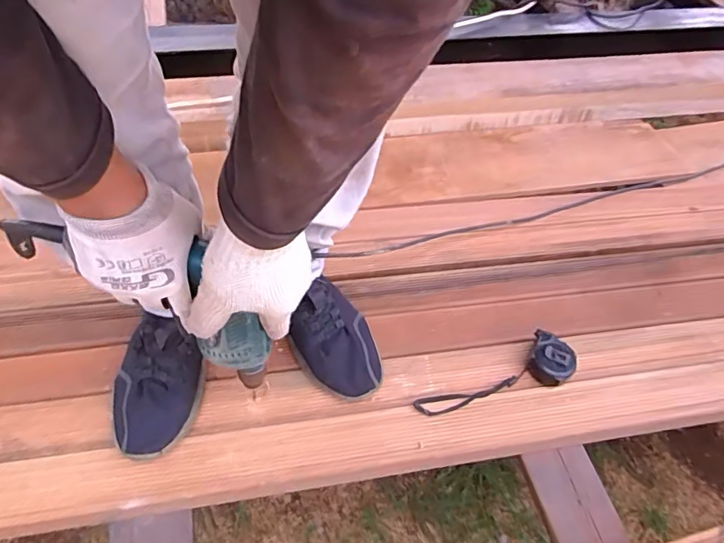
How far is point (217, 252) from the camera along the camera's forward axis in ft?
1.320

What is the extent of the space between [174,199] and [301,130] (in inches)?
6.66

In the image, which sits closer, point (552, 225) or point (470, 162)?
point (552, 225)

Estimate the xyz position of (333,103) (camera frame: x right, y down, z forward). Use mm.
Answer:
(-16, -95, 291)

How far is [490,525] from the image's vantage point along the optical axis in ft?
4.519

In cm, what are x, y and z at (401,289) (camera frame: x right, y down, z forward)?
(6.2, 2.8, 79.9)

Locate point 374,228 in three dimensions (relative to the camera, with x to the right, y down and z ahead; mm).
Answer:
(20, -72, 870)

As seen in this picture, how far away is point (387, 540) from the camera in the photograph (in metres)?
1.358

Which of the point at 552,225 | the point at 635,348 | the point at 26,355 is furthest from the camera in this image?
the point at 552,225

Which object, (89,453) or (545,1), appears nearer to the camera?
(89,453)

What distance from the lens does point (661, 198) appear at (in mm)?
1034

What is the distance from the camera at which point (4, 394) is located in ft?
2.120

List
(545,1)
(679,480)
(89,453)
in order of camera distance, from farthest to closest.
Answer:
1. (679,480)
2. (545,1)
3. (89,453)

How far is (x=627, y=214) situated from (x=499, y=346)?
1.410ft

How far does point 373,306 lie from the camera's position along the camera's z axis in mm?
778

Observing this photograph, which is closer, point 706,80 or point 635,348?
point 635,348

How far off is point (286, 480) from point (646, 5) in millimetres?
1549

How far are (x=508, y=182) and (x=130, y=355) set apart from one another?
0.744m

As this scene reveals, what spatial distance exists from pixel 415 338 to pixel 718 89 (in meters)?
1.035

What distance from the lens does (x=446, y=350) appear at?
0.734 m

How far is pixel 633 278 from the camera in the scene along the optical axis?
86.8cm

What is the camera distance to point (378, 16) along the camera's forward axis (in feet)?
0.815

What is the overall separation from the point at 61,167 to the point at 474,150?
0.883m
